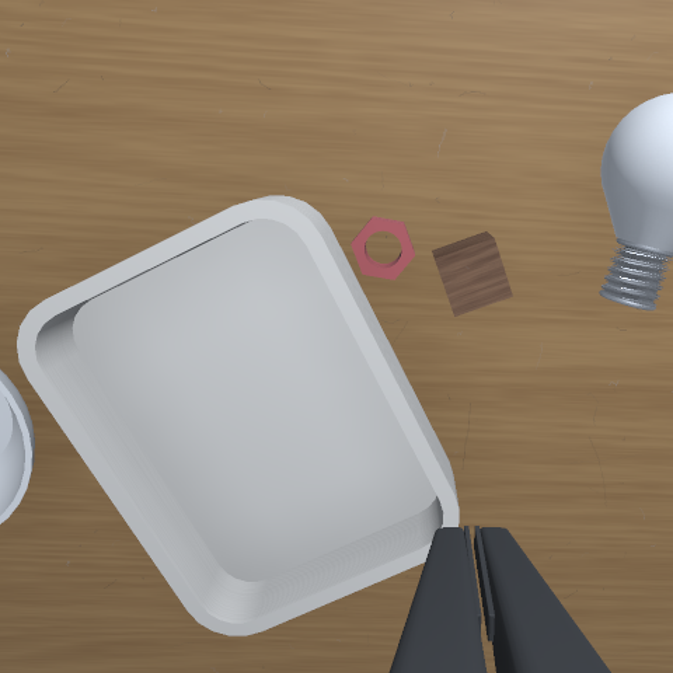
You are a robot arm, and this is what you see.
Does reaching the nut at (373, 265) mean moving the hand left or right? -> left
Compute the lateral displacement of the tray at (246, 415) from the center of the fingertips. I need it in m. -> 0.096 to the left
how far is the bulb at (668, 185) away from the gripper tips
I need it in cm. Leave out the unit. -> 17.8
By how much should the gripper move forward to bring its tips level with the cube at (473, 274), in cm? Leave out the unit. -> 17.0
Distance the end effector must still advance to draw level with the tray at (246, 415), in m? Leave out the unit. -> 0.192
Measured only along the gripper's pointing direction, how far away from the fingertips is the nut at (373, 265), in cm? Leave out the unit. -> 18.3
